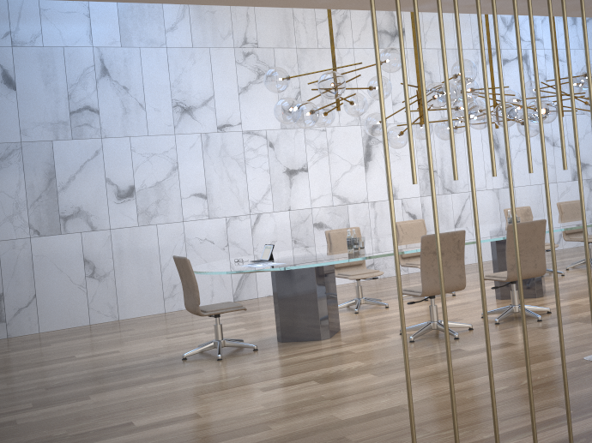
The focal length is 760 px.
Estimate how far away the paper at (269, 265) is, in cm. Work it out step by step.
Edge pixels: (245, 265), (287, 265)
Actual span ≈ 40.2 cm
Span in pixels = 287 − 245 = 42 px
Distance = focal length × actual span ÷ span in pixels = 760 × 40.2 ÷ 42 = 727.4 cm
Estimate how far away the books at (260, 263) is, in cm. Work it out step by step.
Edge pixels: (245, 264), (275, 263)
Actual span ≈ 29.5 cm
Span in pixels = √((275 − 245)² + (264 − 263)²) = 30 px
Distance = focal length × actual span ÷ span in pixels = 760 × 29.5 ÷ 30 = 747.3 cm
